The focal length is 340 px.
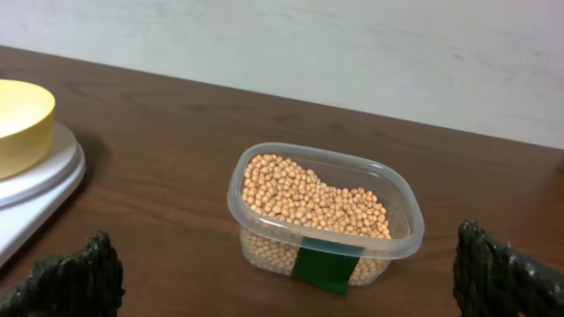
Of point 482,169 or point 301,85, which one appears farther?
point 301,85

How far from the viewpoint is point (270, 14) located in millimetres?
543

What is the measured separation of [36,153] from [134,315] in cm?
16.2

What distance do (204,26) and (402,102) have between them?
0.37m

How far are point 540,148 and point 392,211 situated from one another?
1.605 ft

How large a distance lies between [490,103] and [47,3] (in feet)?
2.59

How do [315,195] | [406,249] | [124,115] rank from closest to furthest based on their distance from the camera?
[406,249] < [315,195] < [124,115]

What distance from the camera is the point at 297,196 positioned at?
290mm

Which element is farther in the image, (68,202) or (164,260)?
(68,202)

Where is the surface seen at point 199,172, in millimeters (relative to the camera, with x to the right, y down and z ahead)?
(-96, 15, 392)

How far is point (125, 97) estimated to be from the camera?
513mm

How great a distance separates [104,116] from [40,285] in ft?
1.44

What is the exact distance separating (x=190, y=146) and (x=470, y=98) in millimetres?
500

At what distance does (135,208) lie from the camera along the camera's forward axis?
1.078 feet

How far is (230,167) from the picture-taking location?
0.41 meters

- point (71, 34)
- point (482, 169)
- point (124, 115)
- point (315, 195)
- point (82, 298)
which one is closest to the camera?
point (82, 298)

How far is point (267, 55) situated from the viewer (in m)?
0.58

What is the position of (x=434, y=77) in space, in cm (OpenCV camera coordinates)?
(26.8, -14.3, 58.9)

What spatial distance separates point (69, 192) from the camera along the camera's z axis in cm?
30.9

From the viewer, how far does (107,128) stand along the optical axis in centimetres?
43.4

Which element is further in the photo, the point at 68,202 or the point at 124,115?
the point at 124,115

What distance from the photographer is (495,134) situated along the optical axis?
64.3 cm

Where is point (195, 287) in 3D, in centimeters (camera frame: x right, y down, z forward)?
(-6.9, 10.2, 27.0)
